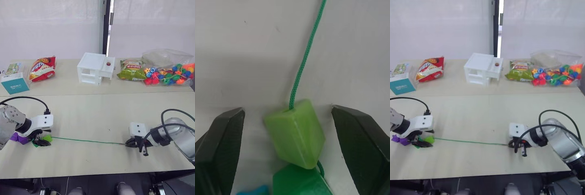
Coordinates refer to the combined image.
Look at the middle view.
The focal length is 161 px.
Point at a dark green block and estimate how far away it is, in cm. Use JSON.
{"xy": [300, 184], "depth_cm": 8.1}
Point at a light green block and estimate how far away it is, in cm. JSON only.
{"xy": [294, 132], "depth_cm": 7.8}
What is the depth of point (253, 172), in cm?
10.1
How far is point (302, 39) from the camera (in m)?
0.098
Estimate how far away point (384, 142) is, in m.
0.061
